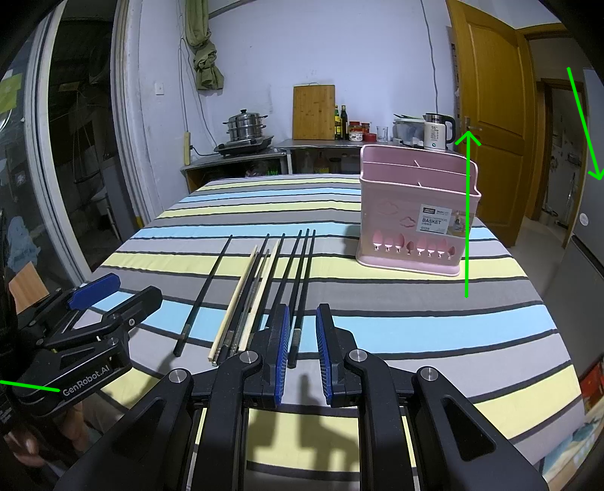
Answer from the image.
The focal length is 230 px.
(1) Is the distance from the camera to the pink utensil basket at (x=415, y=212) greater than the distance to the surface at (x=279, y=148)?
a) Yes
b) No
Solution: b) No
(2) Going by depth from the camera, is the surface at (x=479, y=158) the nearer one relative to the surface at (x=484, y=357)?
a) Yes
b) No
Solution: b) No
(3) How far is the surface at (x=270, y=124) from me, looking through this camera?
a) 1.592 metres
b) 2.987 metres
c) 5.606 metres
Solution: a) 1.592 metres
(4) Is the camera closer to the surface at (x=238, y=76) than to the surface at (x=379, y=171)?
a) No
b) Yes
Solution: a) No
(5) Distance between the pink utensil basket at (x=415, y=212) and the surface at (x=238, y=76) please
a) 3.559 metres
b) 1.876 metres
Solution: b) 1.876 metres
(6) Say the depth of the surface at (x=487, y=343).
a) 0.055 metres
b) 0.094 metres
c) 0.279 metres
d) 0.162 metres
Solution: d) 0.162 metres
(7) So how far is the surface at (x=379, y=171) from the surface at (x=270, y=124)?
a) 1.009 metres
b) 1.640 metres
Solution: b) 1.640 metres
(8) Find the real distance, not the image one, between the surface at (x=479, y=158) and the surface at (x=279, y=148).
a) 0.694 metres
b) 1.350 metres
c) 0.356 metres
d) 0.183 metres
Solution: b) 1.350 metres
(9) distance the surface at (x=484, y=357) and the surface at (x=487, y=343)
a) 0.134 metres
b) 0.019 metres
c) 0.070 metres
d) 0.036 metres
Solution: b) 0.019 metres
